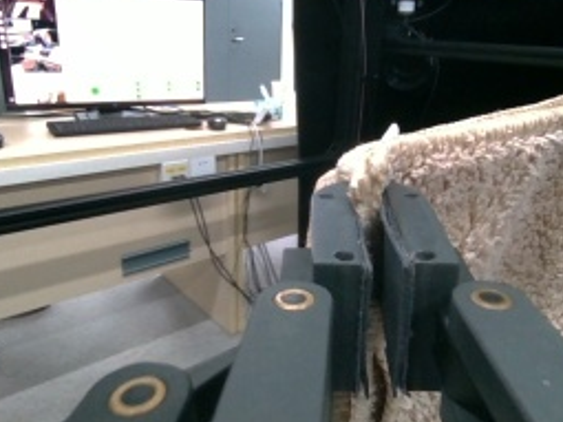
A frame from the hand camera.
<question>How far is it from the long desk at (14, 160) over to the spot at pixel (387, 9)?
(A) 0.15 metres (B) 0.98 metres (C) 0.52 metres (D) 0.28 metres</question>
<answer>B</answer>
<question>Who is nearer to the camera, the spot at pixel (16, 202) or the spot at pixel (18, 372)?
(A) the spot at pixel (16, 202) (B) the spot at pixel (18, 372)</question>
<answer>A</answer>
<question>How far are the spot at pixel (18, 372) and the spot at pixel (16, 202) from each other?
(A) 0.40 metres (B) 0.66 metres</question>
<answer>B</answer>
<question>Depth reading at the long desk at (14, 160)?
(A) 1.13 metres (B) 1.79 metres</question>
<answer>A</answer>
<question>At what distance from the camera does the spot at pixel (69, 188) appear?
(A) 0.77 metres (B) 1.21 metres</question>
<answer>B</answer>
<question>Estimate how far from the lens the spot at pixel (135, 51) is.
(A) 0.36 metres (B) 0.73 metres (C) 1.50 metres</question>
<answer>C</answer>
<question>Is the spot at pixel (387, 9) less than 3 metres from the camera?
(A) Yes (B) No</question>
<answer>A</answer>
